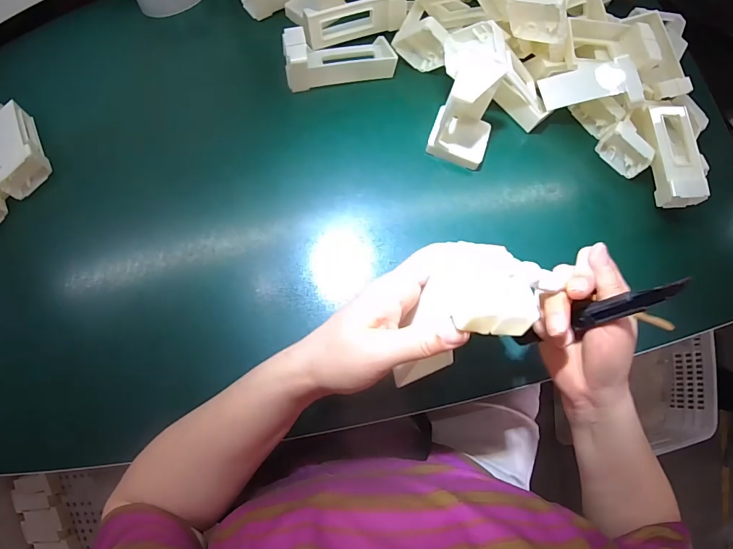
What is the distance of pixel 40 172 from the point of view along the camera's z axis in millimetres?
383

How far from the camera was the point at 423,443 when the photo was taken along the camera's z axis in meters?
0.421

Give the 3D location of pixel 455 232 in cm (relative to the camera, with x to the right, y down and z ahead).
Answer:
(8.1, -3.9, 40.4)

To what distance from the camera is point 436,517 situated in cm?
25.1

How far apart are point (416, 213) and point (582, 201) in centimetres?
17.8

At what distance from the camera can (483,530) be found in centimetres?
23.9

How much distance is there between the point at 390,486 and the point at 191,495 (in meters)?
0.144

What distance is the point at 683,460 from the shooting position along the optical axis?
1192 millimetres

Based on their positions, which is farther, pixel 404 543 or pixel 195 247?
pixel 195 247

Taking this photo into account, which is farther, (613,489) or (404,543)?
(613,489)

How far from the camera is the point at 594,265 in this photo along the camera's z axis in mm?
259

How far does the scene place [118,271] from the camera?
1.229ft

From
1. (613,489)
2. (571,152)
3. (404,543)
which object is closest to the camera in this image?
(404,543)

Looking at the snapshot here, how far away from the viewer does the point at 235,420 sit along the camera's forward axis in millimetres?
280

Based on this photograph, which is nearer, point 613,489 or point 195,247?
point 613,489

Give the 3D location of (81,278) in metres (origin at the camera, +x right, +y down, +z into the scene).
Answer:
(-0.276, -0.003, 0.368)

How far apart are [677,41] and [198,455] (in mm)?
770

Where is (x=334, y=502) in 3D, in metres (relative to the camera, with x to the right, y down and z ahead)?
(-0.022, 0.148, 0.262)

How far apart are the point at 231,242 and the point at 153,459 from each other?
0.653ft

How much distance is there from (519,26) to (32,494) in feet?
3.620

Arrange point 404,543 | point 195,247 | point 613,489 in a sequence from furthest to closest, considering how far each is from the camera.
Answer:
point 195,247, point 613,489, point 404,543

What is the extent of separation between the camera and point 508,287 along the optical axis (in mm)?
254

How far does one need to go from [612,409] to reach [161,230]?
41.4cm
